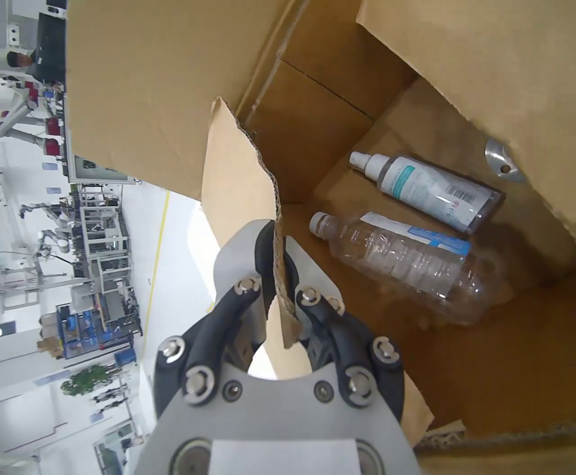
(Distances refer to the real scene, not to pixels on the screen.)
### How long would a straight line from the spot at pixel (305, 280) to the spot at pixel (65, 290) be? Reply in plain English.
~6.21 m

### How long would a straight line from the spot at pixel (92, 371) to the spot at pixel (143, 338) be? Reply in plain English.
~1.47 m

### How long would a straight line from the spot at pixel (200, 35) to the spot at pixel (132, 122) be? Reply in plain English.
~0.08 m

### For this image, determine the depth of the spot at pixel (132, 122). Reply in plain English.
0.16 m from the camera.

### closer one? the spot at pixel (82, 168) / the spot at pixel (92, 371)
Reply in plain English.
The nearer one is the spot at pixel (82, 168).

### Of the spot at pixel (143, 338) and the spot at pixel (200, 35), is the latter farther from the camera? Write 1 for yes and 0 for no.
0

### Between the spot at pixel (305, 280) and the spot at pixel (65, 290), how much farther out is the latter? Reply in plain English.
I'd say 4.12 m.

